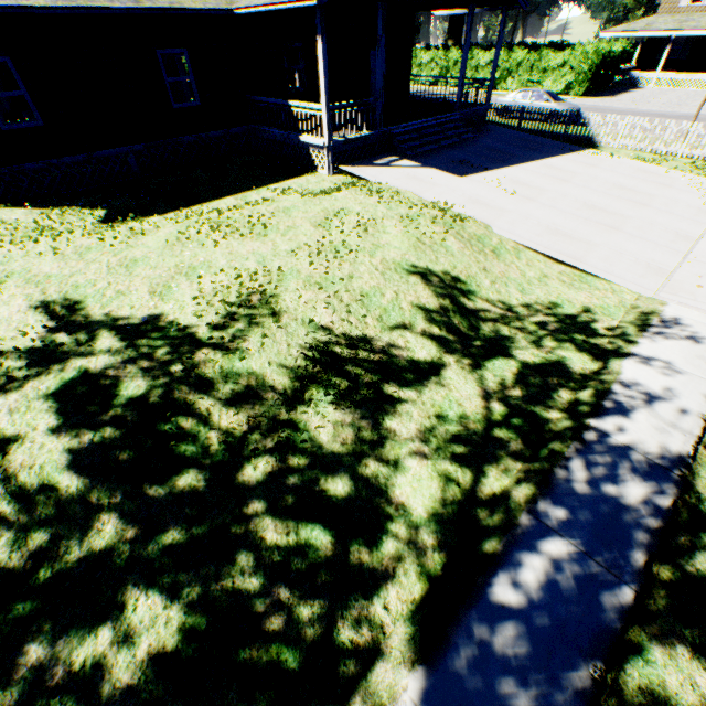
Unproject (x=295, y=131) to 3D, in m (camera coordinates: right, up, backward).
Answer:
(-2.27, 8.65, -13.81)

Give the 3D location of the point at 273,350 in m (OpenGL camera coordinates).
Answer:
(-1.31, 0.05, -5.80)

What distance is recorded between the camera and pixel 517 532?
399cm

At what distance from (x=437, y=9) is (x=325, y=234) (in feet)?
47.9

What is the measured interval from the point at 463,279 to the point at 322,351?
11.9ft

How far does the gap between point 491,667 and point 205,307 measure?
20.7ft

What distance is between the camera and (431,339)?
21.0 feet

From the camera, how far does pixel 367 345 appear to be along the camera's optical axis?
612 centimetres

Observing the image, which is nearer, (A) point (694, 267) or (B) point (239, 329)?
(B) point (239, 329)

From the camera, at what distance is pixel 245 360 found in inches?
220

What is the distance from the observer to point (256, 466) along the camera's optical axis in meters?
4.67

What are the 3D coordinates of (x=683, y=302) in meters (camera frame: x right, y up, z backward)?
(6.83, 1.04, -7.30)

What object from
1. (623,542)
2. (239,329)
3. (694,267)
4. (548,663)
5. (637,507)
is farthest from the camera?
(694,267)

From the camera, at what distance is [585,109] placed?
81.3 ft

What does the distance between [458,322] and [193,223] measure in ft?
23.1

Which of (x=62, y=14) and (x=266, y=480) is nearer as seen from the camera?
(x=266, y=480)

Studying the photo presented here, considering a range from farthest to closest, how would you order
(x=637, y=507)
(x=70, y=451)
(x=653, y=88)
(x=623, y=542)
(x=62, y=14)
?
(x=653, y=88)
(x=62, y=14)
(x=70, y=451)
(x=637, y=507)
(x=623, y=542)

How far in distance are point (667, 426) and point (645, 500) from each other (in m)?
1.42

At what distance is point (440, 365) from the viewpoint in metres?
6.09

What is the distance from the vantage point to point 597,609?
3.44m

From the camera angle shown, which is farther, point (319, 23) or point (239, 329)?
point (319, 23)

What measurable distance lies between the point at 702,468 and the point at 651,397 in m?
1.19

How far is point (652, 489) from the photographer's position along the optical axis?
4.32 meters
